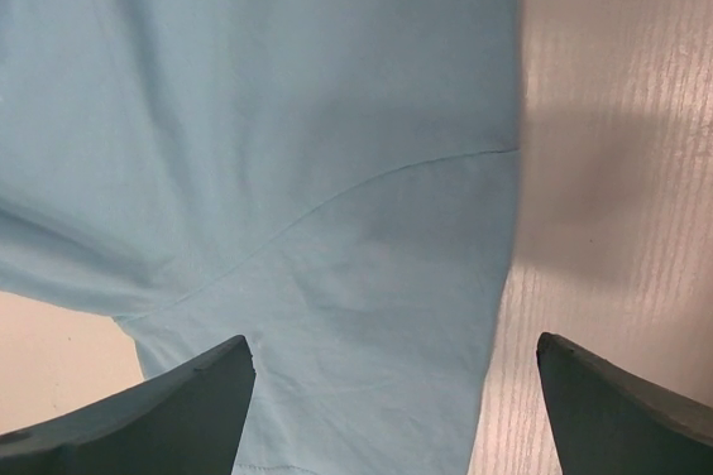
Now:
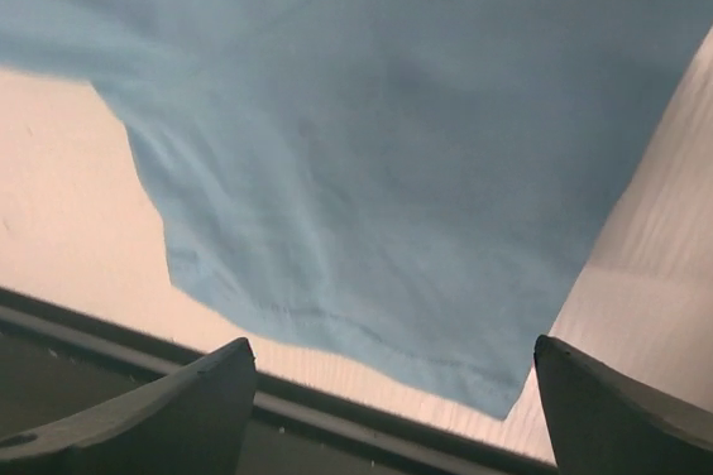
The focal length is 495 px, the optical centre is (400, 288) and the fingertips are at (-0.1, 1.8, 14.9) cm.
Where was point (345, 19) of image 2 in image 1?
[274, 270]
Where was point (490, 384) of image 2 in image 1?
out of view
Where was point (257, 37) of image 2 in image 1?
[217, 282]
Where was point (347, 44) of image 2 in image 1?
[277, 285]
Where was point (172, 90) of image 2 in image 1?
[163, 317]
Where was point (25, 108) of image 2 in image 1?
[66, 329]
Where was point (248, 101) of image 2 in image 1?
[215, 322]
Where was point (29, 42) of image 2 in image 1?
[69, 291]
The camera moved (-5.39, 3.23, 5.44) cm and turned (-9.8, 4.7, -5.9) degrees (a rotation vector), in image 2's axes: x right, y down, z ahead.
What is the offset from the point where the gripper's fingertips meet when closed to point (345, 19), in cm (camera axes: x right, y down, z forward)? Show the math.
Same point in image 1: (274, 270)
Lens distortion: small
With the camera's turn undone = (274, 270) rotated by (9.8, -4.7, 5.9) degrees = (233, 167)
Disparity in y = 167 − 19 = 148 px
Pixels from centre = 167 − 288 = -121 px
Depth = (focal length × move down − pixels from centre × move ahead) ÷ disparity = (495 × 3.23 − (-121) × 5.44) ÷ 148 = (1598.85 − (-658.24)) ÷ 148 = 2257.09 ÷ 148 = 15.3 cm
Right of the camera = (x − centre x) × depth ÷ focal length = (345 − 400) × 15.3 ÷ 495 = -1.7 cm
Down from the camera = (y − centre y) × depth ÷ focal length = (19 − 288) × 15.3 ÷ 495 = -8.3 cm
Offset = (right, down, depth) − fingertips = (-1.7, -8.3, 15.3) − (-0.1, 1.8, 14.9) = (-1.6, -10.1, 0.4) cm
Between the fingers? no
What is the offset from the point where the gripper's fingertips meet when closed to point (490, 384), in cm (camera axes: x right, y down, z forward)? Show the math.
Same point in image 1: out of view, so can't triangulate
Estimated depth ≈ 21.0 cm
Right of the camera = (x − centre x) × depth ÷ focal length = (490 − 400) × 21.0 ÷ 495 = 3.8 cm
Down from the camera = (y − centre y) × depth ÷ focal length = (384 − 288) × 21.0 ÷ 495 = 4.1 cm
Offset = (right, down, depth) − fingertips = (3.8, 4.1, 21.0) − (-0.1, 1.8, 14.9) = (3.9, 2.3, 6.1) cm
Between the fingers? no
